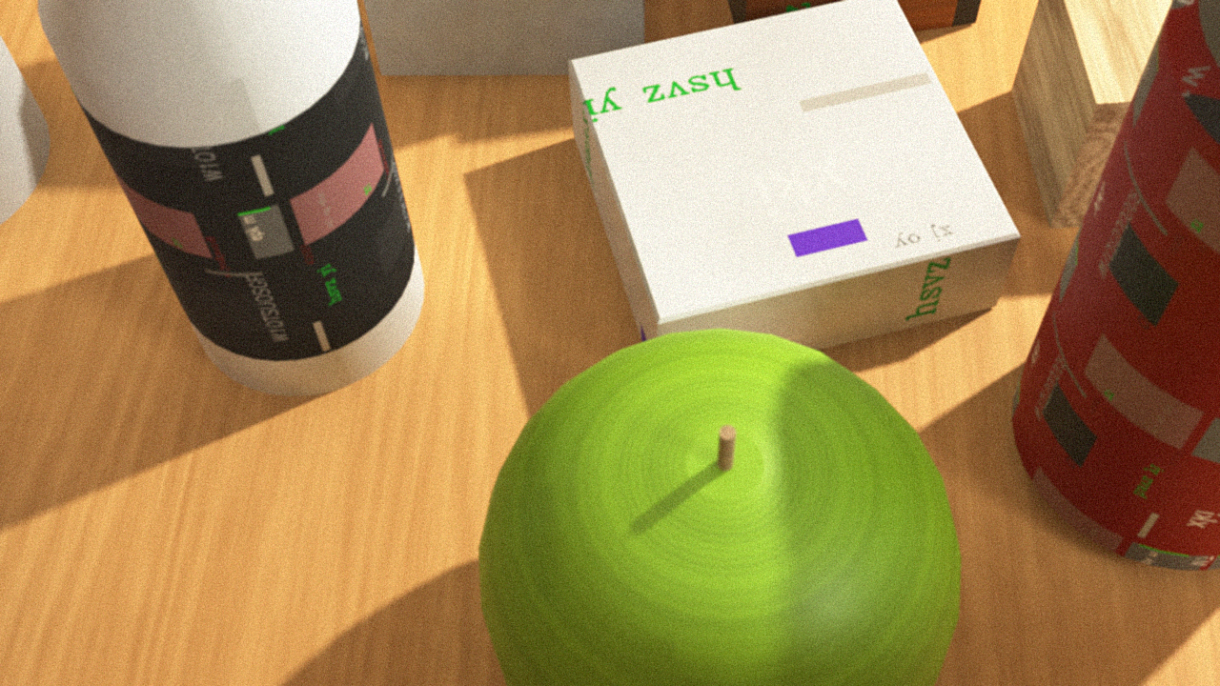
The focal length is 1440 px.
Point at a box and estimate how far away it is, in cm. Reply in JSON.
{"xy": [789, 179], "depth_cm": 31.6}
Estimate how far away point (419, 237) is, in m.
0.345
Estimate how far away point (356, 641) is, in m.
0.291
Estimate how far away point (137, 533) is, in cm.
30.6
